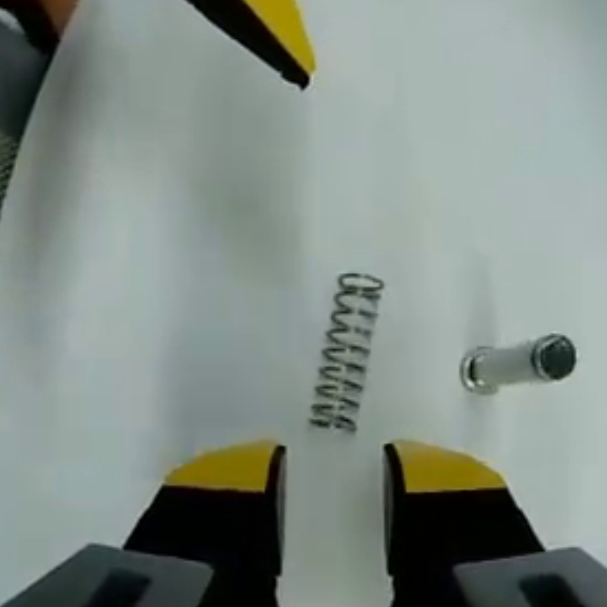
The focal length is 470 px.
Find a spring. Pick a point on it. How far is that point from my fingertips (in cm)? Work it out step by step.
Where the fingertips would meet: pixel (332, 459), depth ≈ 12.5 cm
Spring: pixel (356, 301), depth ≈ 15.9 cm
Ahead = object depth - fingertip depth = 15.9 - 12.5 = 3.4 cm
Right of the fingertips ≈ 0.9 cm
Down from the fingertips ≈ -4.3 cm
Distance = sqrt(ahead^2 + right^2 + down^2) = sqrt(3.4^2 + 0.9^2 + (-4.3)^2) = 5.6 cm
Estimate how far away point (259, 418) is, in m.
0.15
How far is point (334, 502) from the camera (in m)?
0.14
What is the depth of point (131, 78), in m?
0.19
